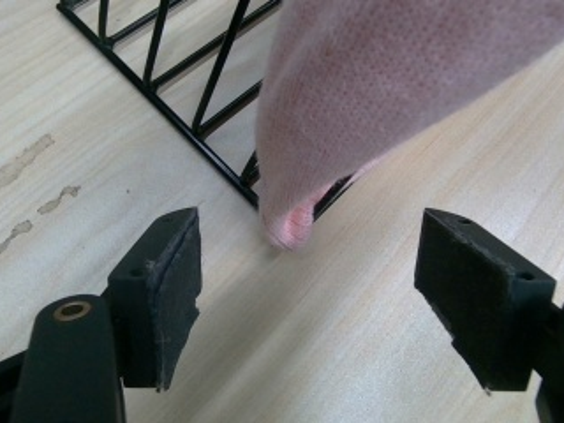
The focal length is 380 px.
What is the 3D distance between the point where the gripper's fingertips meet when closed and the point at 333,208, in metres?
0.064

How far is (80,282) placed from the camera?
151mm

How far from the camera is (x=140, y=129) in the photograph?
0.568 feet

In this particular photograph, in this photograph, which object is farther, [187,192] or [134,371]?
[187,192]

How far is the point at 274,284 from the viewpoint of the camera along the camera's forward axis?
16.1 centimetres

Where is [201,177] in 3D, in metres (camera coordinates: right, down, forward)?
(-0.036, -0.015, 0.170)

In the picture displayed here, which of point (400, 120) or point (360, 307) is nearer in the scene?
point (400, 120)

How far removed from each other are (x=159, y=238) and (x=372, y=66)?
56mm

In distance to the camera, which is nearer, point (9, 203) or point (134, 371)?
point (134, 371)

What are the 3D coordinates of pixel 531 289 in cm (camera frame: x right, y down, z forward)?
(4.5, 1.4, 6.9)

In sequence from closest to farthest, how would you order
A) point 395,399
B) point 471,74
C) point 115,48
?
1. point 471,74
2. point 395,399
3. point 115,48

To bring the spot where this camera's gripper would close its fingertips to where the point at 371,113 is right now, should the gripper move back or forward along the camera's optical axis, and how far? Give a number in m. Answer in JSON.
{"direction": "back", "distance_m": 0.036}

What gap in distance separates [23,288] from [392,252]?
6.03 inches

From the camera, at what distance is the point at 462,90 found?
70 millimetres

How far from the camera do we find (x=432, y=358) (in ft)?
0.527

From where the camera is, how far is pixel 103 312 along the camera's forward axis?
2.59 inches

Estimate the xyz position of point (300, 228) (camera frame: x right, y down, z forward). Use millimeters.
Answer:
(7, 6, 145)

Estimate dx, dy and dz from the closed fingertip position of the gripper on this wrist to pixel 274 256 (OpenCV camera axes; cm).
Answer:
(-1.2, 1.2, 5.1)

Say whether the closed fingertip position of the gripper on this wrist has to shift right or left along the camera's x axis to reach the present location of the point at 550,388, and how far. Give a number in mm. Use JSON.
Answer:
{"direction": "right", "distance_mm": 39}

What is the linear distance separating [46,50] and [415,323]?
211 mm

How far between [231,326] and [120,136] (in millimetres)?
97

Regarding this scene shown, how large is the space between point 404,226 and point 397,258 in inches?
0.61

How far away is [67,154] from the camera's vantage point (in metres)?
0.166

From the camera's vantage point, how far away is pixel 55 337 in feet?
0.196

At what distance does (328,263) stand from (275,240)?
0.031 meters

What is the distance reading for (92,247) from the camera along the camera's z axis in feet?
0.510

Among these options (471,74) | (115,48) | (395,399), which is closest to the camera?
(471,74)
